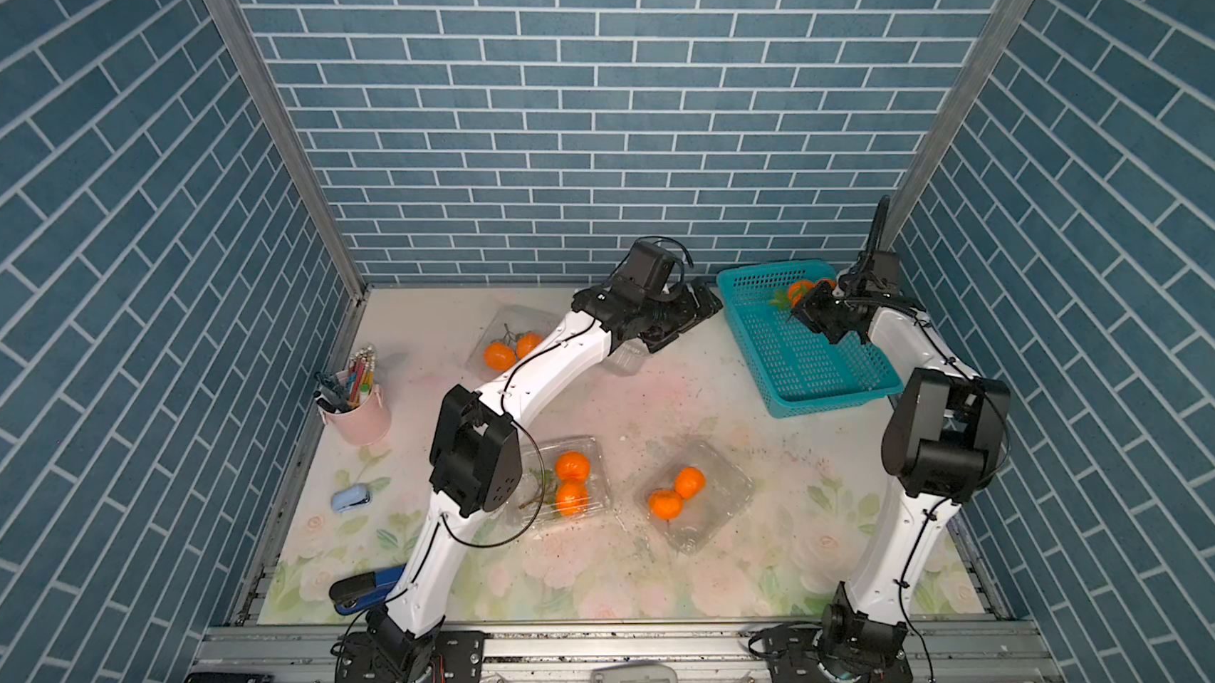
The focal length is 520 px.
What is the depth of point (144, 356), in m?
0.664
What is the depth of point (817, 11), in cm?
82.2
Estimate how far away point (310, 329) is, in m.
1.086
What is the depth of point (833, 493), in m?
0.919
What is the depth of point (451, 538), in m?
0.599
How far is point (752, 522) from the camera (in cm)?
88.7
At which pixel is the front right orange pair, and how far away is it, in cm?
(689, 483), 87.7 cm
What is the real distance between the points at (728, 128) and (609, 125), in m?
0.220
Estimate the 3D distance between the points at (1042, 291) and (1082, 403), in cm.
16.9
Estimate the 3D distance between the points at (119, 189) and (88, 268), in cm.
11.2
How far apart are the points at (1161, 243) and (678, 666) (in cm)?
80.7
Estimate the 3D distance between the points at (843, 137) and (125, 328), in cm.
115.6
